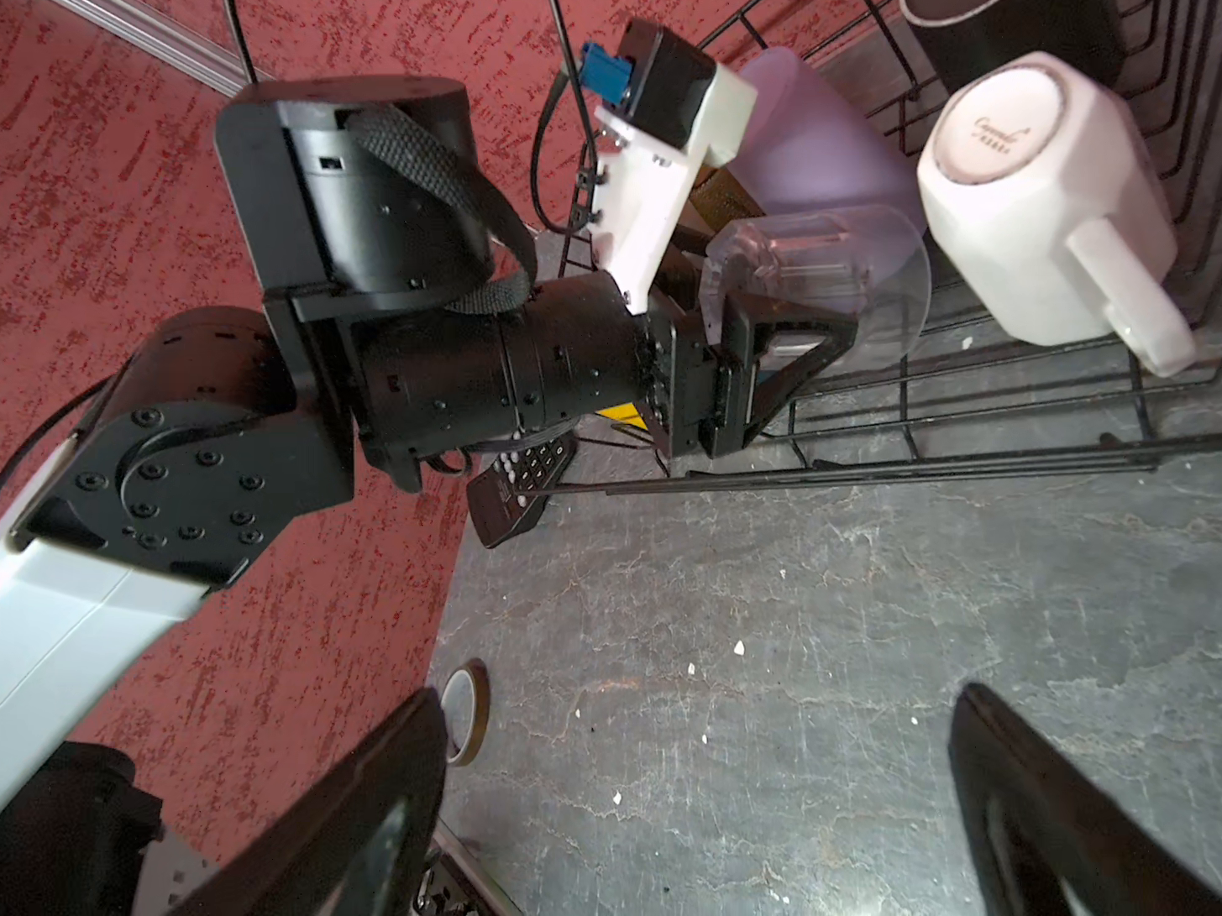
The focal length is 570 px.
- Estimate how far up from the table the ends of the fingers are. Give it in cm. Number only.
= 25.1
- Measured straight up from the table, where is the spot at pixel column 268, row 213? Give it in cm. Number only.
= 32.3
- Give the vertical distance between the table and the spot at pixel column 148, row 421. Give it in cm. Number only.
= 33.1
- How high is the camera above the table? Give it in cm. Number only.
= 32.6
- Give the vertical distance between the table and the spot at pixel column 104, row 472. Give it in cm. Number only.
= 33.6
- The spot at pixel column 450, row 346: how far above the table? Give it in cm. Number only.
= 26.1
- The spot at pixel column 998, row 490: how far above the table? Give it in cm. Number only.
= 0.0
